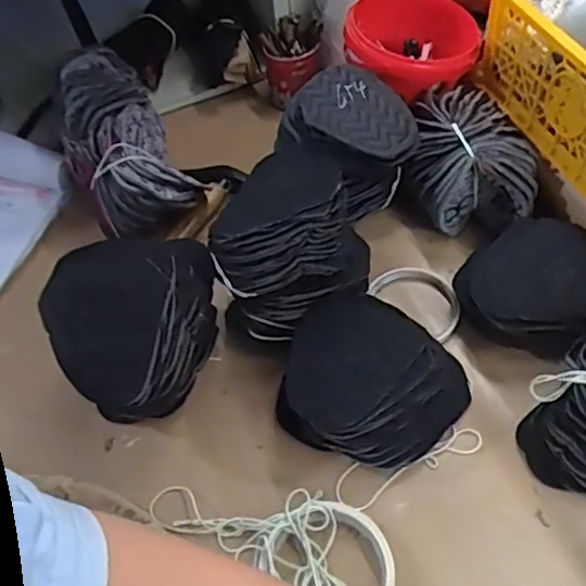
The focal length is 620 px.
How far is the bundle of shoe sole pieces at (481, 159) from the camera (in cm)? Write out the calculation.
Edge pixels: (457, 84), (457, 235)
Physical size ≈ 14.0 cm
Size in the image = 235 - 84 = 151 px
Distance from the camera = focal length * physical size / size in the image = 620 * 14.0 / 151 = 57.5 cm
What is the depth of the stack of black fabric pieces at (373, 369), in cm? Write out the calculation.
Edge pixels: (289, 348), (468, 407)
Physical size ≈ 14.6 cm
Size in the image = sqrt((468 - 289)^2 + (407 - 348)^2) = 188 px
Distance from the camera = focal length * physical size / size in the image = 620 * 14.6 / 188 = 48.1 cm
